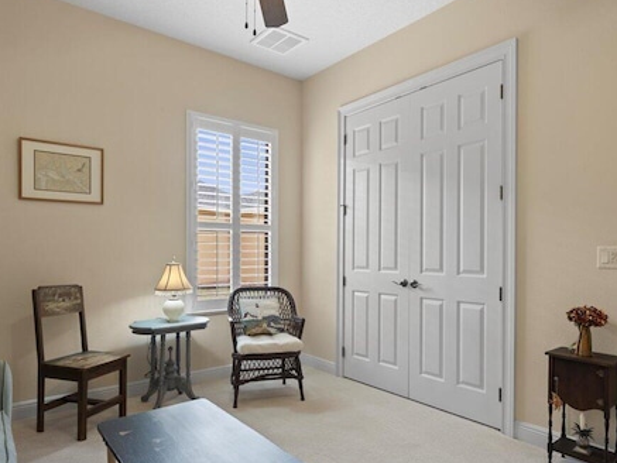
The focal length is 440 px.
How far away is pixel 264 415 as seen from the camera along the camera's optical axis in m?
3.27

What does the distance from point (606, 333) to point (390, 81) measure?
2.62m

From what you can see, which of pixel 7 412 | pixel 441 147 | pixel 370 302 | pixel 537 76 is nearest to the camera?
pixel 7 412

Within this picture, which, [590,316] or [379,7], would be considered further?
[379,7]

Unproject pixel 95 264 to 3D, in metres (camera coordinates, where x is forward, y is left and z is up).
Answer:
(3.68, 1.75, -0.28)

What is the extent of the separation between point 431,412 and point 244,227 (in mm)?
2507

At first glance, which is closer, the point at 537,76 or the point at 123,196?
the point at 537,76

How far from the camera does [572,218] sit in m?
2.61

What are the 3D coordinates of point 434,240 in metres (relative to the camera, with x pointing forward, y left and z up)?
(3.44, -1.01, -0.08)

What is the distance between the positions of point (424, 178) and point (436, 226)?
16.4 inches

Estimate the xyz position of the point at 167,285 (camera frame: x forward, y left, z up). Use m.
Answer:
(3.67, 1.17, -0.46)

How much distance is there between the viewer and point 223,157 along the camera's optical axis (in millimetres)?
4438

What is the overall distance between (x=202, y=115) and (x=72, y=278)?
1.88 metres

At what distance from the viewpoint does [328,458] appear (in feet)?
8.43

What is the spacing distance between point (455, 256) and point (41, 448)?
308cm

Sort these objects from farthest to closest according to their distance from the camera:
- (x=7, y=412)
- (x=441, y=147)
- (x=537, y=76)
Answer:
(x=441, y=147) > (x=537, y=76) > (x=7, y=412)

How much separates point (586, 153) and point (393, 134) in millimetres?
1623

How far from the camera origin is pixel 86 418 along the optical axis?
295 centimetres

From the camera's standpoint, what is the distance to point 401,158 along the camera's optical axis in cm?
375

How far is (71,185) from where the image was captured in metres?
3.60

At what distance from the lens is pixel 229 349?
4397 millimetres

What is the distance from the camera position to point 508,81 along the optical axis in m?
2.96
